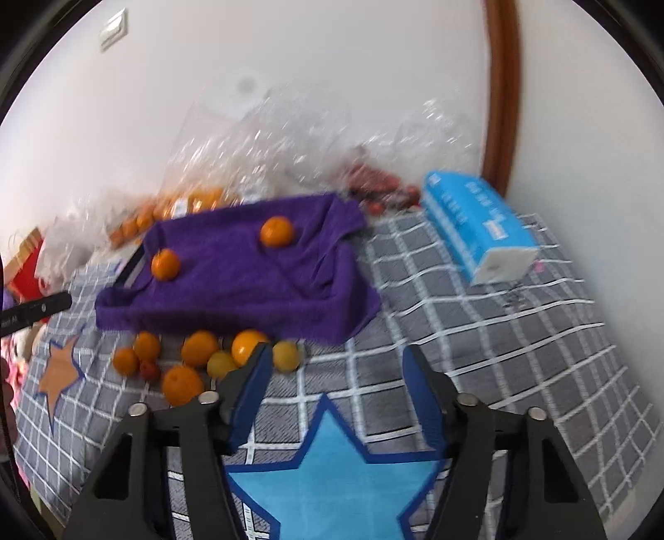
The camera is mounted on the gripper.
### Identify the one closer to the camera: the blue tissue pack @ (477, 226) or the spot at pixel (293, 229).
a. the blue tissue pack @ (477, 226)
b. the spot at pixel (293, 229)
a

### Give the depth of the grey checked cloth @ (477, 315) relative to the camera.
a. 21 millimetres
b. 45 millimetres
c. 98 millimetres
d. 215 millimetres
d

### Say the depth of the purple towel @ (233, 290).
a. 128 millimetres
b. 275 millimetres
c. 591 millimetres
b

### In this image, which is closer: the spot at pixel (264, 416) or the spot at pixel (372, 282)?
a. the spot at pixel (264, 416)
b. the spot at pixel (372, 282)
a

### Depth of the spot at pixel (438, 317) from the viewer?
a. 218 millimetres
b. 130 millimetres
a

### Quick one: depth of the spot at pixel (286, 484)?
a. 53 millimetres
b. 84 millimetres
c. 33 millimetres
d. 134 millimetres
d

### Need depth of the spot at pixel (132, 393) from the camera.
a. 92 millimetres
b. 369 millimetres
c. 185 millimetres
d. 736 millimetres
c

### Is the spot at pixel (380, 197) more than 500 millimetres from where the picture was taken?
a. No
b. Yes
a

